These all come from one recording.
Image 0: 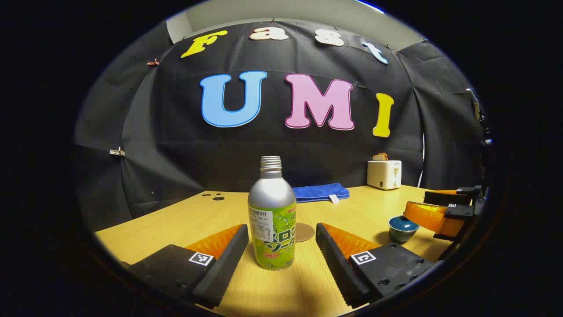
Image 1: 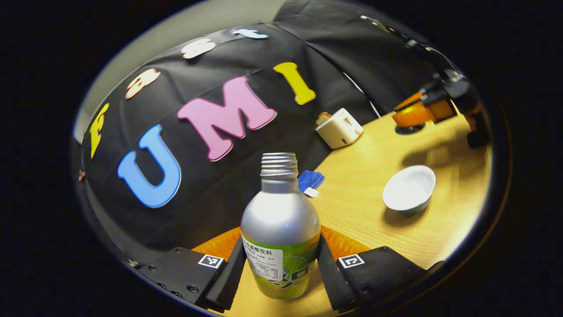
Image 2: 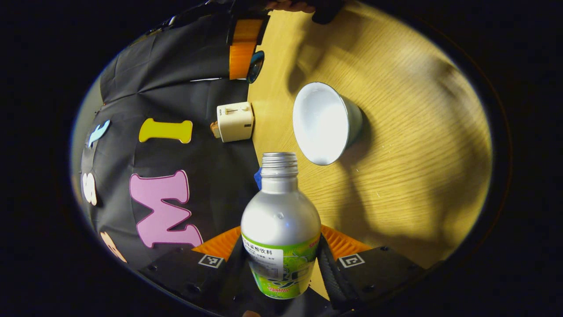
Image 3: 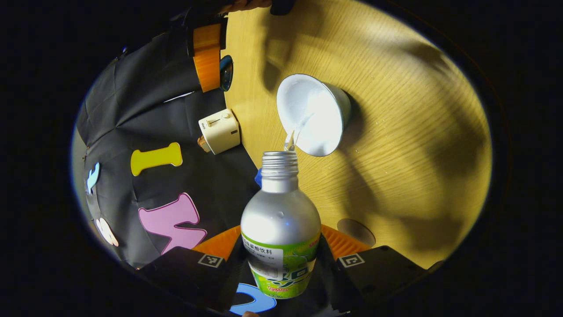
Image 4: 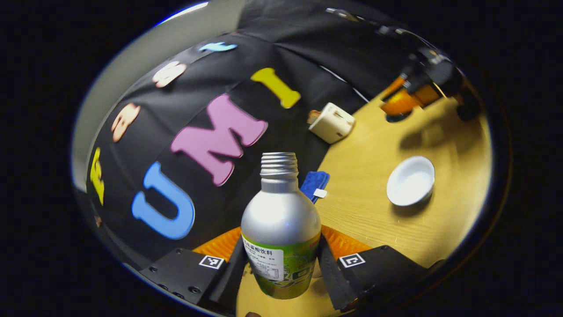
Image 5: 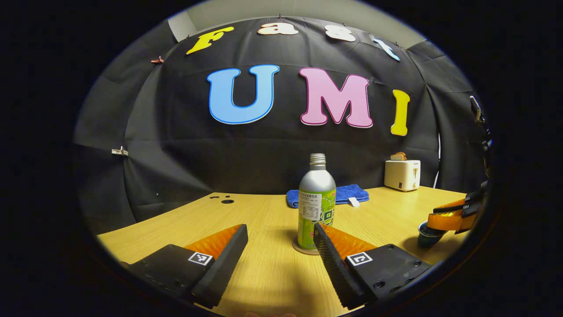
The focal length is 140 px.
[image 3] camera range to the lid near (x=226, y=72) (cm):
14.1
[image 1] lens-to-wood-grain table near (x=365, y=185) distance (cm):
30.2
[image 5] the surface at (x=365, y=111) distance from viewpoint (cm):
53.7
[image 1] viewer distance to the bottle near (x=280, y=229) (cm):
7.4
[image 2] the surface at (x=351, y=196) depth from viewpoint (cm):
15.3
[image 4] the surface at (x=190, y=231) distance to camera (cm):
43.0
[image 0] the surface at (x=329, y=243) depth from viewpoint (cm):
9.9
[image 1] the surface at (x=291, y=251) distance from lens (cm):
7.2
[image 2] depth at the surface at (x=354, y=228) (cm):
14.9
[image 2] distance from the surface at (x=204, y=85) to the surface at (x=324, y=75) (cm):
72.1
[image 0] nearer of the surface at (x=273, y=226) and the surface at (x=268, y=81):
surface at (x=273, y=226)
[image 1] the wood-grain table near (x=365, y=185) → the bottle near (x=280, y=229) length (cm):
31.2
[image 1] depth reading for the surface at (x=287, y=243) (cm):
7.2
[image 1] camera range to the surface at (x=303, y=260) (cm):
7.6
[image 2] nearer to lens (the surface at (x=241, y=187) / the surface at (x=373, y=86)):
surface at (x=373, y=86)
